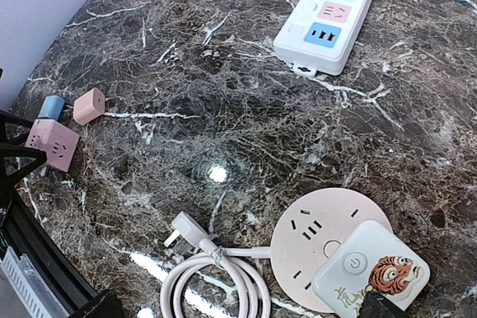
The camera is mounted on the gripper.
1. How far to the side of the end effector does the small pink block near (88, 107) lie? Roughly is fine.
0.22m to the left
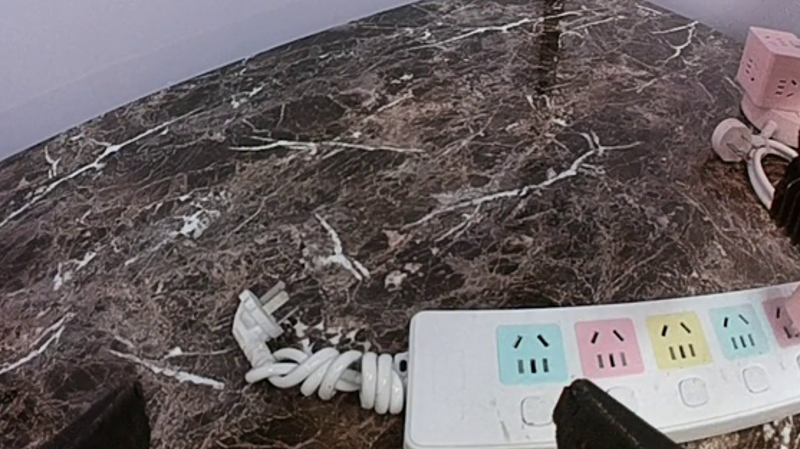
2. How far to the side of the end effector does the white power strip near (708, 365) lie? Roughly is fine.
0.18m to the right
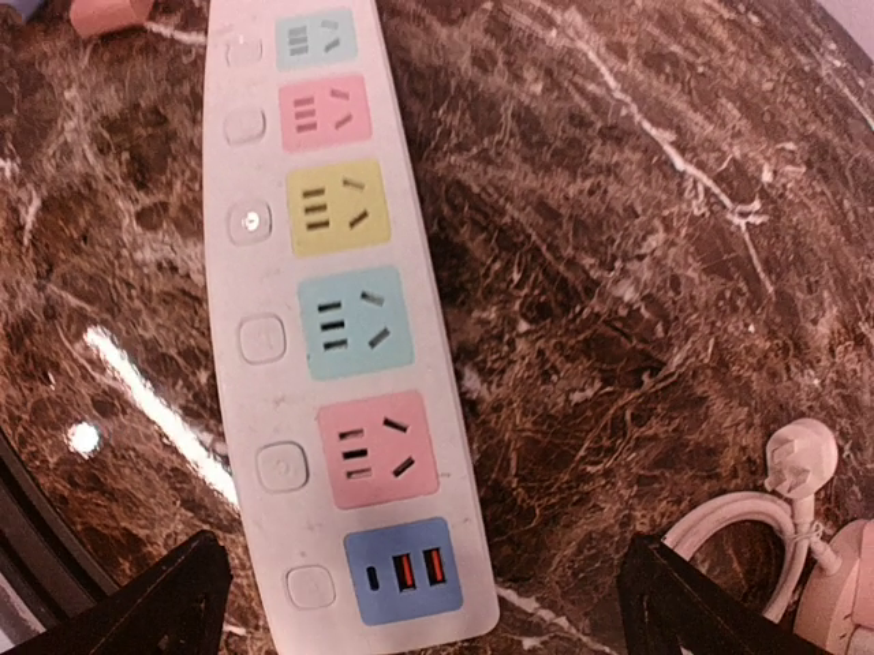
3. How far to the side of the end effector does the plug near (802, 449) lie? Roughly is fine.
0.17m to the right
